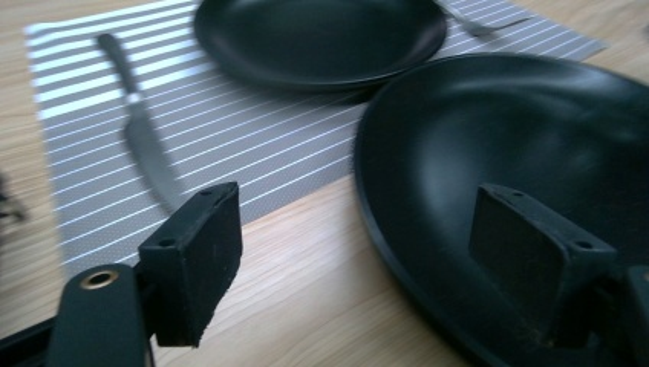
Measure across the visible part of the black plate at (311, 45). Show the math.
Real size ≈ 18.0 cm
Edges: (201, 45), (440, 45)
Size in the image = 440 - 201 = 239 px
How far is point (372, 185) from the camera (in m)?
0.157
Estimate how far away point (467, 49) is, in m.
0.295
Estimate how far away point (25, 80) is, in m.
0.257
